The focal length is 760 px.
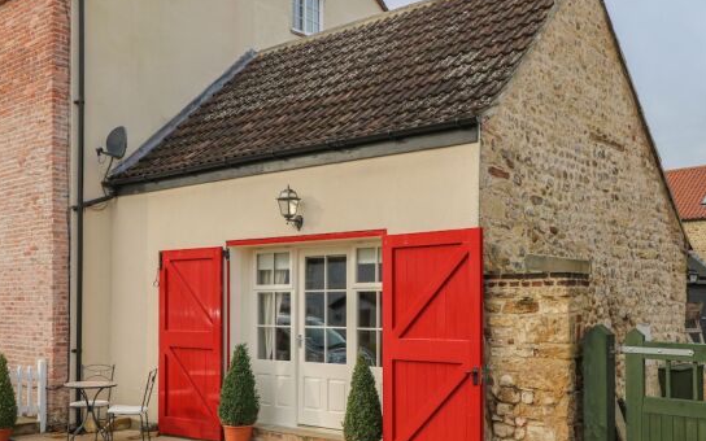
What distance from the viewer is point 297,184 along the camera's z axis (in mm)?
9165

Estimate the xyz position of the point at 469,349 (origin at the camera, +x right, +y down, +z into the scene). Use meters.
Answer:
(1.12, 1.25, 7.32)

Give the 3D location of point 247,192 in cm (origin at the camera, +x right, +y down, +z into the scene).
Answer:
(-136, -36, 977)

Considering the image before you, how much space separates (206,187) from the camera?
33.9 feet

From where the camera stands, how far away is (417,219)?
7.97 meters

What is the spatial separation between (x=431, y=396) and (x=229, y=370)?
9.58ft

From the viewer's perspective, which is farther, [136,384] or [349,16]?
[349,16]

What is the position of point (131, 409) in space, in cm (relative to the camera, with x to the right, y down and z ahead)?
(-276, 236, 954)

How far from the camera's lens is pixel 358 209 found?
335 inches

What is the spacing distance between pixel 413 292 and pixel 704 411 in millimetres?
2969

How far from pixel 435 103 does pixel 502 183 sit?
1.15 m

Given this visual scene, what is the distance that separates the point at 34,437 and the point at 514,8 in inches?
336

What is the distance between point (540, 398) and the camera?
275 inches

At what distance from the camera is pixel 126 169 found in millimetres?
11627

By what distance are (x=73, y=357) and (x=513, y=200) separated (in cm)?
690

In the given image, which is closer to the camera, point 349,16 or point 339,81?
point 339,81

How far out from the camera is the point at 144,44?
12414 millimetres

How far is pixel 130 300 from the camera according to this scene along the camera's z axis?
448 inches

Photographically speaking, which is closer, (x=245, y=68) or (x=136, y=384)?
(x=136, y=384)

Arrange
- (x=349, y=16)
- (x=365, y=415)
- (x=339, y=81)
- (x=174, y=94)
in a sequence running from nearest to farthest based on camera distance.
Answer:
(x=365, y=415) < (x=339, y=81) < (x=174, y=94) < (x=349, y=16)

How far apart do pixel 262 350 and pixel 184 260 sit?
1.69 metres

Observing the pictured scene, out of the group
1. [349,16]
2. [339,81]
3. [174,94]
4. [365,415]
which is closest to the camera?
[365,415]

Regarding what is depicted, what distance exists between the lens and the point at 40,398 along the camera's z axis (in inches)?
421
